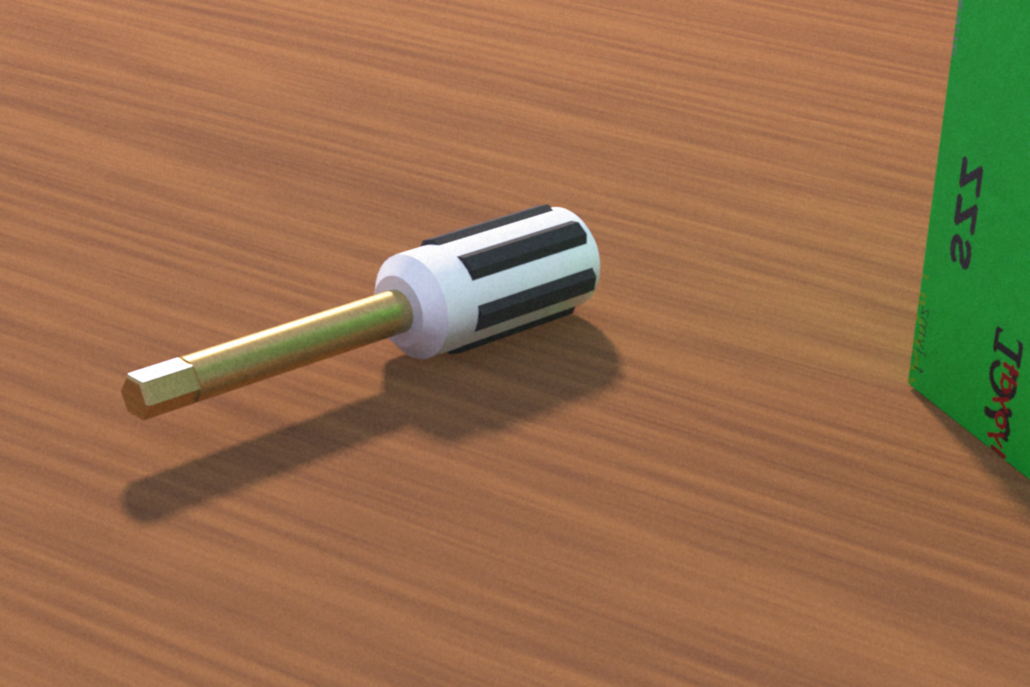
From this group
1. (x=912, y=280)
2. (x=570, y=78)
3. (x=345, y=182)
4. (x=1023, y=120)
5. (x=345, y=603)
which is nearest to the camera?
(x=345, y=603)

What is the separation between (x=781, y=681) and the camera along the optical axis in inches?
11.57

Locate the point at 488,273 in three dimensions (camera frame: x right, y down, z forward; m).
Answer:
(-0.004, -0.012, 0.379)

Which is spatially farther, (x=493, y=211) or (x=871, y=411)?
(x=493, y=211)

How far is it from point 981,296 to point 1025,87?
1.44 inches

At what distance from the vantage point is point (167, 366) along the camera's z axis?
13.54 inches

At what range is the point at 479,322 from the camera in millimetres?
378

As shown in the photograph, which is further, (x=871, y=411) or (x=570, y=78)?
(x=570, y=78)

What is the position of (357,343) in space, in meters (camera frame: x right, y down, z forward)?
(-0.026, 0.000, 0.367)

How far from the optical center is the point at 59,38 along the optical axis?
21.61 inches

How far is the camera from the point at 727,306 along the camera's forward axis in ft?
1.350

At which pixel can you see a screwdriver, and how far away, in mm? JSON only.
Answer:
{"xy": [406, 308], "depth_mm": 373}

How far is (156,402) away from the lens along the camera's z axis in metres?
0.339

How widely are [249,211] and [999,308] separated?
6.33 inches

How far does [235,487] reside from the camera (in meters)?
0.337

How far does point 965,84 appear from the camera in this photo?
35.6cm
